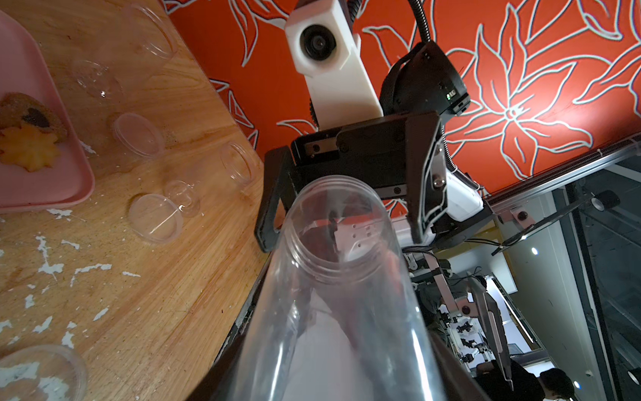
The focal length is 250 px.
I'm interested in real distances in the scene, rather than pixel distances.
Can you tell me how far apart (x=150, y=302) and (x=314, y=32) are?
12.74 inches

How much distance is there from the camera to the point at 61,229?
268mm

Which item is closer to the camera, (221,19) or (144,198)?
(144,198)

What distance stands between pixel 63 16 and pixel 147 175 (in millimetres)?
232

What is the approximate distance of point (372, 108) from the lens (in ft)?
0.631

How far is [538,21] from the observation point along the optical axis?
0.573m

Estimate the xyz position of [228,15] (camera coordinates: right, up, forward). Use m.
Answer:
(-0.234, 0.442, 0.664)

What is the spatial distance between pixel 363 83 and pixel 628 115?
88.7cm

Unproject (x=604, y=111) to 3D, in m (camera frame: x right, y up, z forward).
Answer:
(0.733, 0.213, 0.621)

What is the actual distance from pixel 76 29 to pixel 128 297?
36.8 cm

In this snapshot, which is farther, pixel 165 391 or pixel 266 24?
pixel 266 24

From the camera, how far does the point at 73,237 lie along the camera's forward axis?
0.893 feet

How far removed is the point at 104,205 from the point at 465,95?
41.1cm

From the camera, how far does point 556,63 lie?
1.959 ft

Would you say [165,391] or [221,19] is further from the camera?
[221,19]

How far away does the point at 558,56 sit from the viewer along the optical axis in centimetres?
59.1

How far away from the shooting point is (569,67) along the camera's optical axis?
0.597 metres

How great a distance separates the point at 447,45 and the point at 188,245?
27.56 inches

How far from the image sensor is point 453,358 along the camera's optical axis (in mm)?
75

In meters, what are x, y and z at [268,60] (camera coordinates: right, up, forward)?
(-0.137, 0.350, 0.691)

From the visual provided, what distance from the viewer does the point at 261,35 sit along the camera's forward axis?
0.670m

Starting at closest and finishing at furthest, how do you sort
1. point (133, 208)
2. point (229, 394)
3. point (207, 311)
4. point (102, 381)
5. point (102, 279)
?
point (229, 394) < point (102, 381) < point (102, 279) < point (133, 208) < point (207, 311)

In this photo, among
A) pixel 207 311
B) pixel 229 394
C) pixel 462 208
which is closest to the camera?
pixel 229 394
